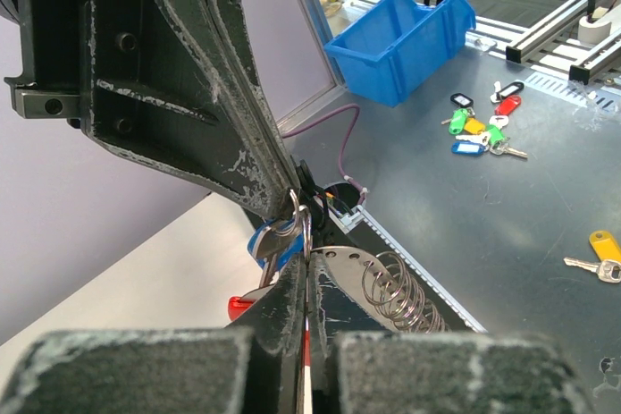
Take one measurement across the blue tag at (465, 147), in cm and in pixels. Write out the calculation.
True span ≈ 4.7 cm
Edges: (452, 146), (485, 150)
Span in pixels = √((485 - 452)² + (150 - 146)²) = 33 px
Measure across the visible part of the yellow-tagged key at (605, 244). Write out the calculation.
True span ≈ 3.6 cm
Edges: (596, 230), (614, 259)
Span in pixels = √((614 - 596)² + (259 - 230)²) = 34 px
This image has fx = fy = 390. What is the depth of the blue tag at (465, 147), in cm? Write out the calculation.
Depth = focal length · true span / span in pixels = 390 · 4.7 / 33 = 55.5 cm
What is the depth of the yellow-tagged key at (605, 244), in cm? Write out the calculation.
Depth = focal length · true span / span in pixels = 390 · 3.6 / 34 = 41.3 cm
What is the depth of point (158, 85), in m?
0.14
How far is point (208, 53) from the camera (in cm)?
12.0
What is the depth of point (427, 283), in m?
0.48
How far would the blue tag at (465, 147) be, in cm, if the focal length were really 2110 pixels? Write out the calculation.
Depth = focal length · true span / span in pixels = 2110 · 4.7 / 33 = 300.5 cm
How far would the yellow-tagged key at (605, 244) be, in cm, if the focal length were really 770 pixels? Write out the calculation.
Depth = focal length · true span / span in pixels = 770 · 3.6 / 34 = 81.5 cm
